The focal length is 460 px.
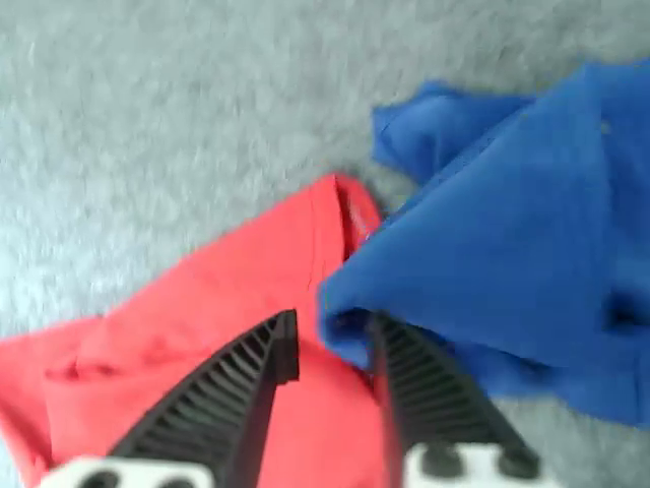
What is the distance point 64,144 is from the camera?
0.302 meters

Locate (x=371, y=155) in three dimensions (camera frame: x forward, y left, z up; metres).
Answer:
(0.251, -0.026, 0.049)

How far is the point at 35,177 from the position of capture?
1.007 ft

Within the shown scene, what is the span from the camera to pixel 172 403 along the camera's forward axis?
9.2 cm

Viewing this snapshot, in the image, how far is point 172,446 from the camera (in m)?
0.081

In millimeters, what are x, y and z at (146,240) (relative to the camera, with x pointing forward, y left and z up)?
(284, 109, 3)

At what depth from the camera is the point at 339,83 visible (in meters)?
0.257

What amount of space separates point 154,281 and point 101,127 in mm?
109

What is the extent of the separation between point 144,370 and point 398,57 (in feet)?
0.713

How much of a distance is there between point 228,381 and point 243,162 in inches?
7.43

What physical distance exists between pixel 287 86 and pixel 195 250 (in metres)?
0.110

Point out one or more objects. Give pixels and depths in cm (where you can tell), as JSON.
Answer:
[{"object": "blue shirt", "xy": [508, 224]}, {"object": "red shirt", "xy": [203, 336], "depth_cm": 25.4}]

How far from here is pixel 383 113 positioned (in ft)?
0.802

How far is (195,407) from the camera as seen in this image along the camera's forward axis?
3.62 inches

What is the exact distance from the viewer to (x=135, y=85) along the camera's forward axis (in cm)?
29.0

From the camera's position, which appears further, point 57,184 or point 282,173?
point 57,184

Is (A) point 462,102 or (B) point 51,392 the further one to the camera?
(B) point 51,392

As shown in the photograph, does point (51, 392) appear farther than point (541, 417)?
Yes
